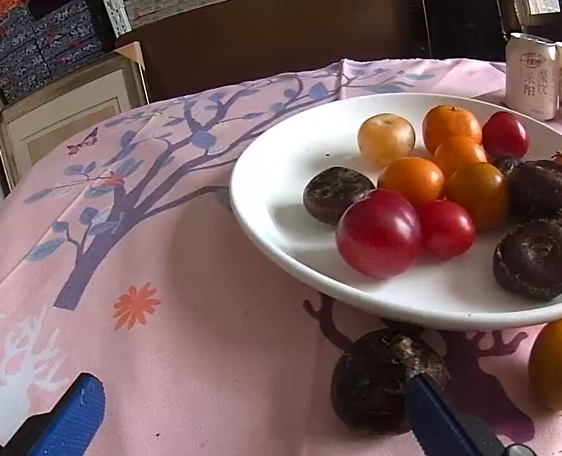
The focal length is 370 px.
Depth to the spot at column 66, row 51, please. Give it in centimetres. From where the picture was taken, the spot at column 66, row 51 is about 104.7 cm away.
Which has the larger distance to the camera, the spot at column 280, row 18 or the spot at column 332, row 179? From the camera's viewpoint, the farther of the spot at column 280, row 18 and the spot at column 332, row 179 is the spot at column 280, row 18.
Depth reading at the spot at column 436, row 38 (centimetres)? The spot at column 436, row 38 appears at a camera distance of 89.3 cm.
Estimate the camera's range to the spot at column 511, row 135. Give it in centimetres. The spot at column 511, row 135 has a depth from the camera of 22.5 cm.
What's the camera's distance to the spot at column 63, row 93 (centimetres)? Measured from the camera, the spot at column 63, row 93 is 100.7 cm away.
